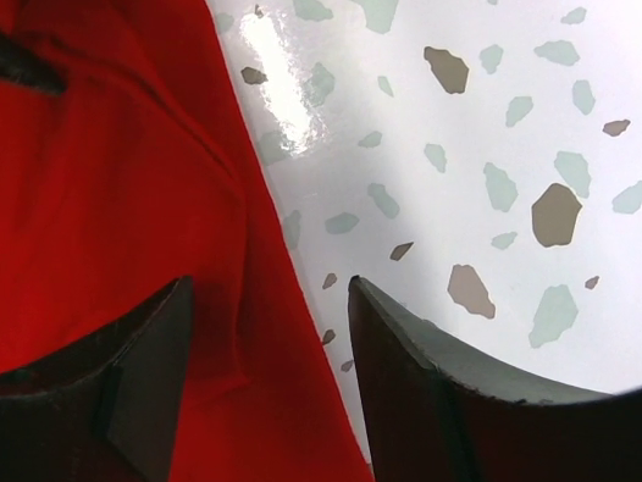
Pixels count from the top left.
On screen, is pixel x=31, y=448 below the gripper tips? yes
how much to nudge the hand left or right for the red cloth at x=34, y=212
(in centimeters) left 8.4cm
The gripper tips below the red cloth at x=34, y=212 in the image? yes
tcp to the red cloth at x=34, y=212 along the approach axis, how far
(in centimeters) 3.2cm
